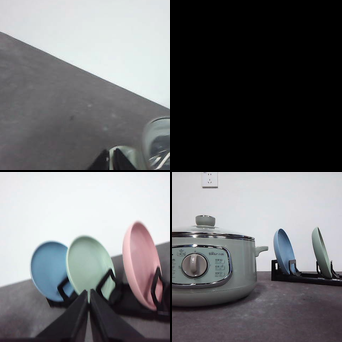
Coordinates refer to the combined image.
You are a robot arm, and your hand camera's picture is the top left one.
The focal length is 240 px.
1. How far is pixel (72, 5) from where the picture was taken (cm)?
About 70.1 centimetres.
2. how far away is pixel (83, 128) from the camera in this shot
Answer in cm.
The depth is 50.0 centimetres.
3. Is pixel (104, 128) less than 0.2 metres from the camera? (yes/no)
no
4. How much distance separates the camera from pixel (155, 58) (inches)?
Maybe 28.3 inches.
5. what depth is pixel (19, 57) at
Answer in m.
I'd estimate 0.692 metres.
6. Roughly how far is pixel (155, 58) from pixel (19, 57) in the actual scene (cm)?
roughly 39.1 centimetres
